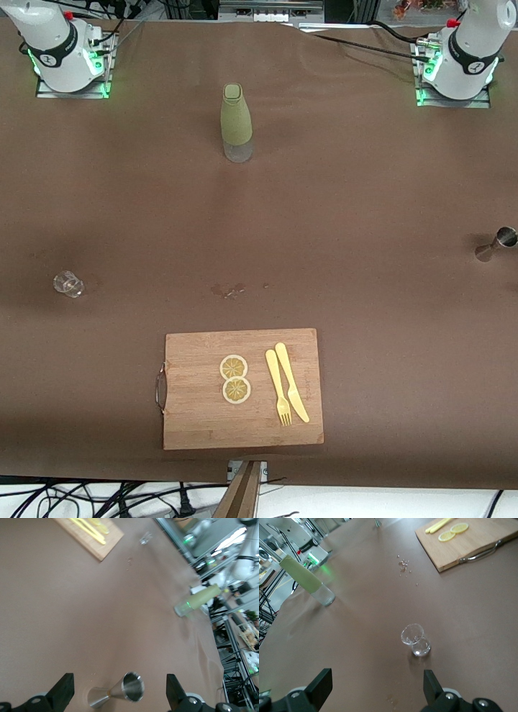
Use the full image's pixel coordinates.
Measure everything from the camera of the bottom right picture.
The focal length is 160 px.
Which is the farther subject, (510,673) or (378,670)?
(378,670)

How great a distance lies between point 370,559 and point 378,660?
1.798 ft

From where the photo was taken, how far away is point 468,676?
0.275 meters

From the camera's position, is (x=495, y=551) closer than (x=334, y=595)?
Yes

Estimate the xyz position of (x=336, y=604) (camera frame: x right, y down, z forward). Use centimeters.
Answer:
(-22.1, -4.8, 65.7)

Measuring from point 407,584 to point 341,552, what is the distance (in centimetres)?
73.4

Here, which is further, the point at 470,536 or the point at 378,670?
the point at 470,536

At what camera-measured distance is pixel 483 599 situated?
35.2 cm

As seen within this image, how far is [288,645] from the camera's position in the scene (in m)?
0.646

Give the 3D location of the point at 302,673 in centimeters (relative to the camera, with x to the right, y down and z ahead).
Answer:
(-27.8, 18.5, 49.4)

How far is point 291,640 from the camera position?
2.149 ft

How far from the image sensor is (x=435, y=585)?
0.448 m

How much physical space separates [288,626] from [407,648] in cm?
66.1

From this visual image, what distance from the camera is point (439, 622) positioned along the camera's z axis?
14.55 inches

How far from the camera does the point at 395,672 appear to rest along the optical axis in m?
0.347

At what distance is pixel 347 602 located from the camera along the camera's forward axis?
24.37 inches

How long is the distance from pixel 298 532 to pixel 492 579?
1112 mm

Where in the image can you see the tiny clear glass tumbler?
(415, 639)
